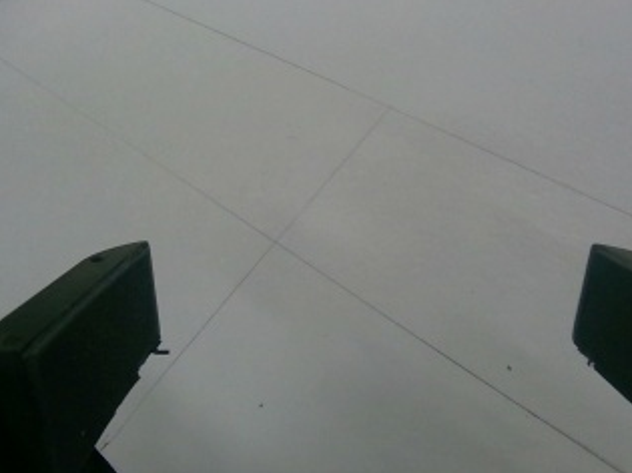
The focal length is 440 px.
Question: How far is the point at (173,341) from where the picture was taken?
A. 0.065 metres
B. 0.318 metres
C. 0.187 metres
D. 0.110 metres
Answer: C

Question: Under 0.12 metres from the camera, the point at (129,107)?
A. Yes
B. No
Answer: B

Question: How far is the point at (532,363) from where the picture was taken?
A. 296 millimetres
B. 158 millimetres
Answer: B

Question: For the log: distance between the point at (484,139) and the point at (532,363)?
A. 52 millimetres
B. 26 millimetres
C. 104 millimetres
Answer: C

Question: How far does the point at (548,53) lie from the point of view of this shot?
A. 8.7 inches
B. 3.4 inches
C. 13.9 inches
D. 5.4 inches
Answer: A

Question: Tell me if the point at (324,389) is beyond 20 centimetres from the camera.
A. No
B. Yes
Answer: A

